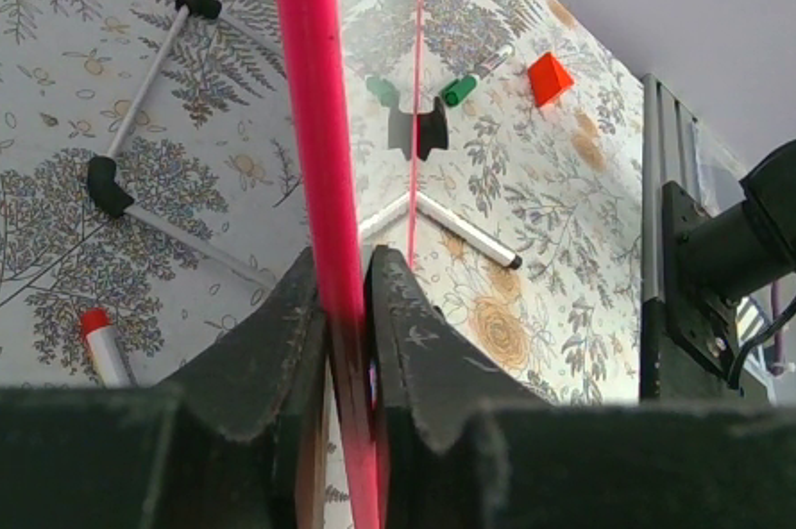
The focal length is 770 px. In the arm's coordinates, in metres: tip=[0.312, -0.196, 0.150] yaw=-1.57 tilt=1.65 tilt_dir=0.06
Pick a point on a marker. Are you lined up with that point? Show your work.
Marker: pixel (101, 340)
Where the gripper would land, going straight down: (78, 505)
Error right in the image ~ -0.009 m (measured in the arm's xy plane; from this camera angle, the point appears right of the landing spot)
Error up in the image ~ 0.049 m
Image right, in the arm's axes = (cos(yaw), sin(yaw)) = (cos(-1.57), sin(-1.57)) = (0.001, -1.000)
Image up, in the arm's axes = (-sin(yaw), cos(yaw)) = (1.000, 0.001)
Move = error right * image right + error up * image up = -0.009 * (0.001, -1.000) + 0.049 * (1.000, 0.001) = (0.049, 0.009) m
Goal = tip + move = (0.312, -0.196) + (0.049, 0.009) = (0.361, -0.187) m
Length of the move = sqrt(0.049**2 + 0.009**2) = 0.050 m
Lined up (within 0.02 m)? 0.050 >= 0.02, so no
